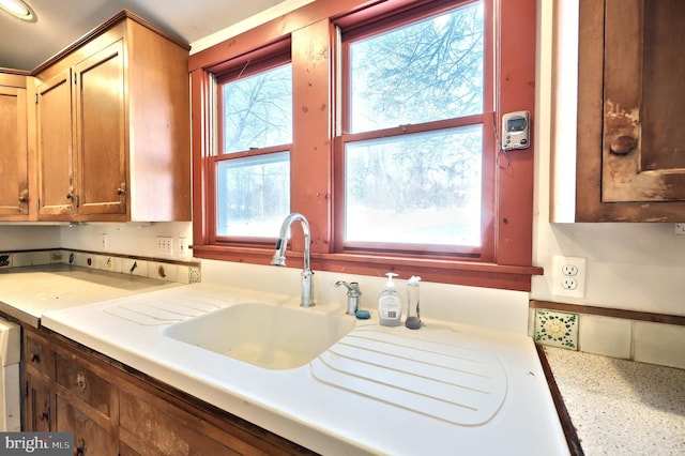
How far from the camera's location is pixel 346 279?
3.55 ft

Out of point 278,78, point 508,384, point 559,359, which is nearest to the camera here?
point 508,384

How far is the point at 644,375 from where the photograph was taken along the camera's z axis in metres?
0.64

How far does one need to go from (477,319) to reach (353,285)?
396 millimetres

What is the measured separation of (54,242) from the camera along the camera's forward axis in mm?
2400

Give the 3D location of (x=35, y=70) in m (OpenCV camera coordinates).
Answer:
(-1.86, -0.96, 1.74)

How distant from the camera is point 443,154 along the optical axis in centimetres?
99

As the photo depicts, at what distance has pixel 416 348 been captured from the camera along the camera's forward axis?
28.3 inches

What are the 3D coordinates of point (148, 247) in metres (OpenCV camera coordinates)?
(-1.17, 0.12, 1.73)

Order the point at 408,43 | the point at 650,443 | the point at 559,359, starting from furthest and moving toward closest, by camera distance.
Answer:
the point at 408,43 → the point at 559,359 → the point at 650,443

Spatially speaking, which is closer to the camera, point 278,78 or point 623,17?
point 623,17

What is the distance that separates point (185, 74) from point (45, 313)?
1.23m

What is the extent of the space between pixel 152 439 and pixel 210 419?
0.26 m

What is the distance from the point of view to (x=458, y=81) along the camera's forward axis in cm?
97

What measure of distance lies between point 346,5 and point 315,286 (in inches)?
42.1

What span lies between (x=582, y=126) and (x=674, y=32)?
180 mm

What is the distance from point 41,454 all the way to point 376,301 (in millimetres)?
1301

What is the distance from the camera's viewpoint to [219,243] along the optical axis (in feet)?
4.88

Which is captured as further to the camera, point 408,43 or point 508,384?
point 408,43

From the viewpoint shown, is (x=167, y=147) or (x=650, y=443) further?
(x=167, y=147)

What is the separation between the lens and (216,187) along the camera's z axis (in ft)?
4.96

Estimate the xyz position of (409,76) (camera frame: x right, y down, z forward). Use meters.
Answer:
(0.25, -0.56, 1.06)

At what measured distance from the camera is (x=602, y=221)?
515 millimetres
